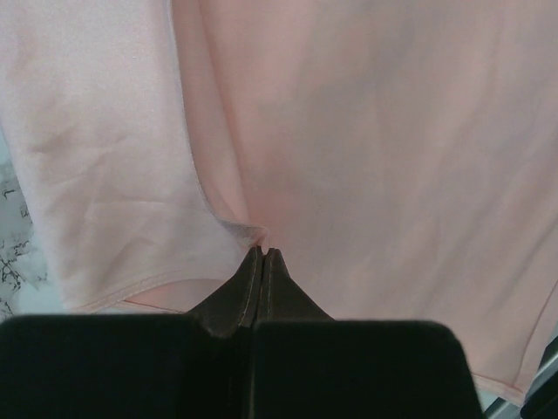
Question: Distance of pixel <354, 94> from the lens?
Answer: 16.3 cm

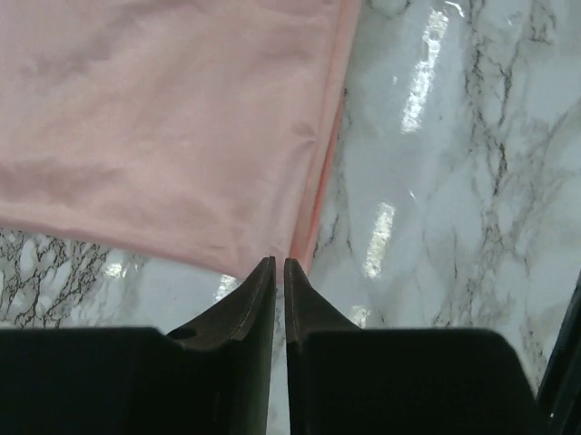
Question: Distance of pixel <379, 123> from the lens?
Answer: 20.8 cm

